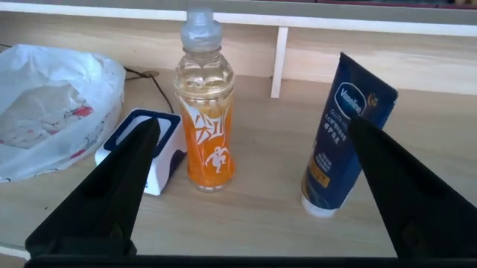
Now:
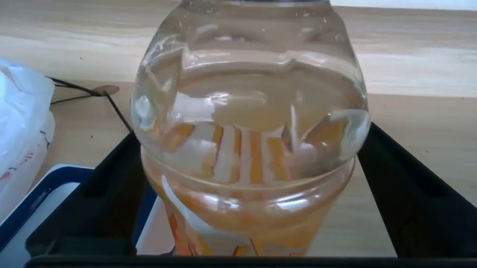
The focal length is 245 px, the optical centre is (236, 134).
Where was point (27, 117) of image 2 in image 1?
[113, 88]
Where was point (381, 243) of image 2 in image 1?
[295, 161]
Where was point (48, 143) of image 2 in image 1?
[122, 103]
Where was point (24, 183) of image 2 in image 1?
[114, 121]
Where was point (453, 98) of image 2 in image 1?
[397, 88]
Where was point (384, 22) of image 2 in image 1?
[339, 32]
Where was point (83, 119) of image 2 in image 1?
[138, 91]
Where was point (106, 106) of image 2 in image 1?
[151, 84]
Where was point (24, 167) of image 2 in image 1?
[113, 113]
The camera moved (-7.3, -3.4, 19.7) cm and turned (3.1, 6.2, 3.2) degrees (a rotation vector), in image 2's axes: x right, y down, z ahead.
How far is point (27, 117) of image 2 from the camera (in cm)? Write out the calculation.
Match in image 1: (113, 88)
Lens distortion: small
Corrected for the turn = (113, 88) rotated by (-3.1, -6.2, -3.2) degrees = (77, 107)
Shift in x = 77 - 27 = 50 px
Pixels from centre = 77 - 236 = -159 px
Depth = (focal length · move right - pixels from centre · move ahead) / shift = (245 · (-7.3) - (-159) · 19.7) / 50 = (-1788.5 - (-3132.3)) / 50 = 1343.8 / 50 = 26.9 cm
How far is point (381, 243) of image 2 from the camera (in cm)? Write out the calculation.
Match in image 1: (295, 161)
Lens distortion: small
Corrected for the turn = (295, 161) rotated by (-3.1, -6.2, -3.2) degrees = (270, 171)
Shift in x = 270 - 381 = -111 px
Pixels from centre = 270 - 236 = 34 px
Depth = (focal length · move right - pixels from centre · move ahead) / shift = (245 · (-7.3) - 34 · 19.7) / (-111) = (-1788.5 - 669.8) / (-111) = -2458.3 / (-111) = 22.1 cm
